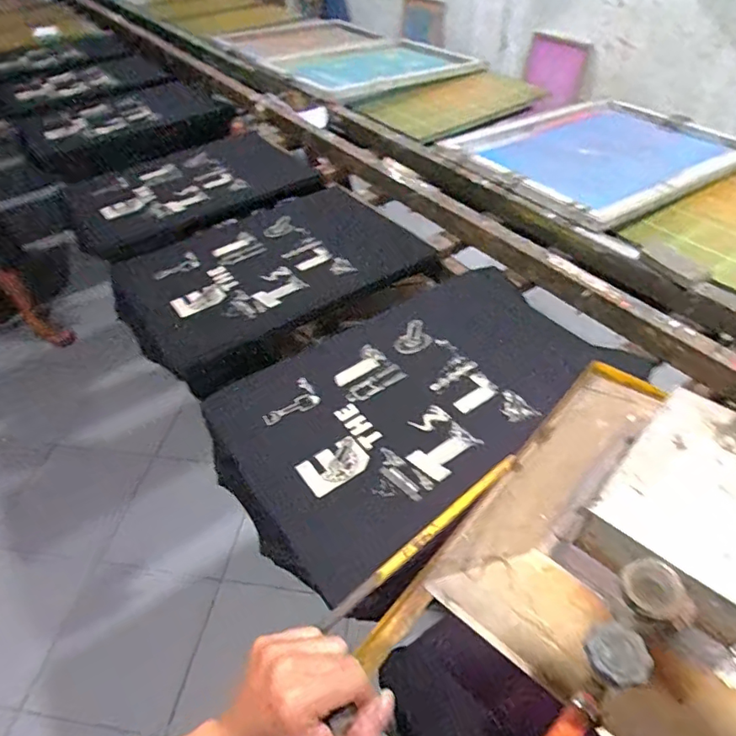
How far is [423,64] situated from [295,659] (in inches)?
81.05

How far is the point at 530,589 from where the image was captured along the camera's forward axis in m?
0.526

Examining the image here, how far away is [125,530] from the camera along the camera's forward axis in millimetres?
1848

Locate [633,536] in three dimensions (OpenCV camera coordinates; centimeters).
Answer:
(23.4, 14.8, 46.0)

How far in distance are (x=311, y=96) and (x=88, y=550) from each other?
1.724 m

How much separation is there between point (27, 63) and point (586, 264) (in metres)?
2.276

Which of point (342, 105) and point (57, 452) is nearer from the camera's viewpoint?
point (342, 105)

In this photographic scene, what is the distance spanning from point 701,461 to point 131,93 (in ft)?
6.635

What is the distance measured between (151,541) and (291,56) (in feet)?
6.155

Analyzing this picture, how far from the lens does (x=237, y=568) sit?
155.5cm

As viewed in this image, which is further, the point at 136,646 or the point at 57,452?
the point at 57,452

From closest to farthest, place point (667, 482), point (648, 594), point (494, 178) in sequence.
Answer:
point (648, 594)
point (667, 482)
point (494, 178)

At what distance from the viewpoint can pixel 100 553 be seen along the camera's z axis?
1.822 m

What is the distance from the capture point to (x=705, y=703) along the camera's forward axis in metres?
0.443

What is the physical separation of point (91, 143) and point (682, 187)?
1.790m

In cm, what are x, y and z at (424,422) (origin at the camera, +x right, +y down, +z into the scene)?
(8.6, 8.3, 80.1)

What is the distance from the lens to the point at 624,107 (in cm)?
155.6

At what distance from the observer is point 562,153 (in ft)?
4.797

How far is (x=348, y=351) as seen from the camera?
89.2cm

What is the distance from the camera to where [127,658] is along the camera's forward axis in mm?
1496

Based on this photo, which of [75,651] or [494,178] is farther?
[75,651]

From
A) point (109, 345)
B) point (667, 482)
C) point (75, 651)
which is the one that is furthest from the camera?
point (109, 345)

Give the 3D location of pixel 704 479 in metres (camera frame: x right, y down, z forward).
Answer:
(0.320, 0.106, 0.497)
